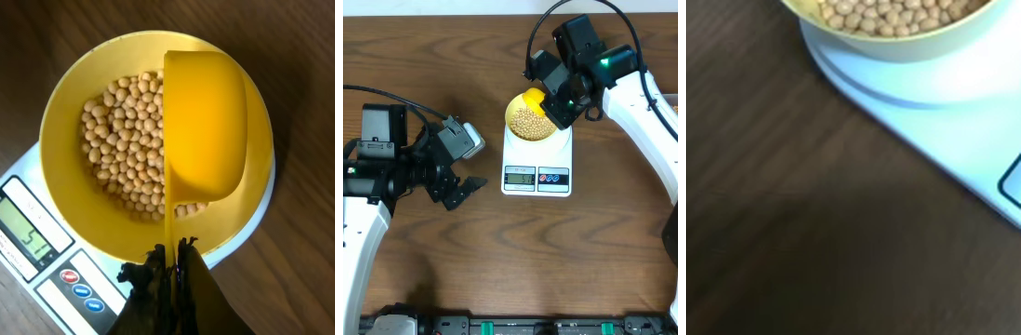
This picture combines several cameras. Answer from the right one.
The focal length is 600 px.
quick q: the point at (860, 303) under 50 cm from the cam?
yep
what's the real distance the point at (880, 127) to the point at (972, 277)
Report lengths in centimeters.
Somewhere around 8.9 cm.
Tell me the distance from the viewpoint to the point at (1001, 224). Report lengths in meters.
Looks like 0.278 m.
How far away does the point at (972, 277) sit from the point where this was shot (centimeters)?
Around 27.4 cm.
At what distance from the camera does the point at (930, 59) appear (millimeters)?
Looks like 264 mm.
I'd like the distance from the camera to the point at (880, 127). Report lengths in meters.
Somewhere near 0.309 m.
